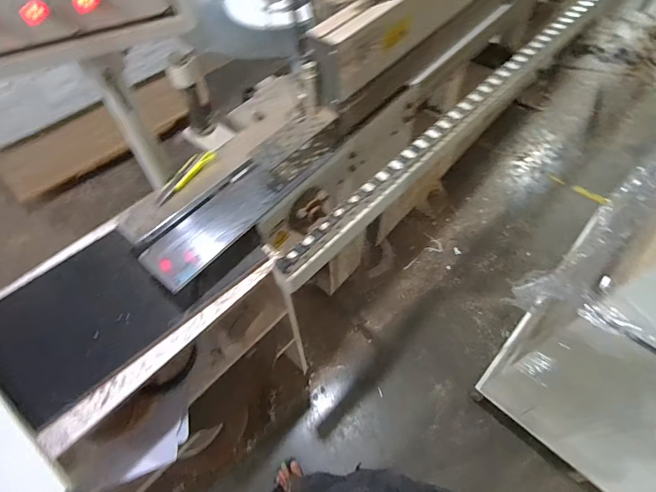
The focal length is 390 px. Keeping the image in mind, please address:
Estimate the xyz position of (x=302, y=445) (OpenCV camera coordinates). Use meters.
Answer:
(-0.095, 0.729, 1.410)

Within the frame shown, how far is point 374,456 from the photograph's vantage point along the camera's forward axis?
137.7 centimetres

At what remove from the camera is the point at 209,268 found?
85.7 centimetres

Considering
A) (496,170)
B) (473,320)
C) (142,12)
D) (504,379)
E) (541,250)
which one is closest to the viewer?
(142,12)

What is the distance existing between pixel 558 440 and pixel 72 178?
2497mm

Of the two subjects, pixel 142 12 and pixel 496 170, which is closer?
pixel 142 12

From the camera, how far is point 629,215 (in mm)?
898

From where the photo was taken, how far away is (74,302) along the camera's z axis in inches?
32.59

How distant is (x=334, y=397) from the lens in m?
1.52

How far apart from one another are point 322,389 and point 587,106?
2.19 meters

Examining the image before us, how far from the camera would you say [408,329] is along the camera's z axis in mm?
1633

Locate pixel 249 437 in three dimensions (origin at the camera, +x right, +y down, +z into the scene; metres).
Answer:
(-0.288, 0.702, 1.414)

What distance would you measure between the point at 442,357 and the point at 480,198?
857mm

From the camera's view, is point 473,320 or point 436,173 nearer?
point 473,320

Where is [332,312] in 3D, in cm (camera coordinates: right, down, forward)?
(2.0, 28.2, 164.7)

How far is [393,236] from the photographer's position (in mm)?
1790

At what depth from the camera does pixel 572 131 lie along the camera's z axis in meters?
2.26

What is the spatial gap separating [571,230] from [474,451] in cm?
122.5

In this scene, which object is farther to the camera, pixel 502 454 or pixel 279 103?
pixel 502 454

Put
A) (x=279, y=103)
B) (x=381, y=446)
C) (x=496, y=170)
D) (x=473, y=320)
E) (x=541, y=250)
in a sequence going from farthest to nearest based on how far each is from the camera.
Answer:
1. (x=496, y=170)
2. (x=541, y=250)
3. (x=473, y=320)
4. (x=381, y=446)
5. (x=279, y=103)

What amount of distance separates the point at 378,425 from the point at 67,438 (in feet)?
3.43

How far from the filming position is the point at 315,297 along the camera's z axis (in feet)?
5.38

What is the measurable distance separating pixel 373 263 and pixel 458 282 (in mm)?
394
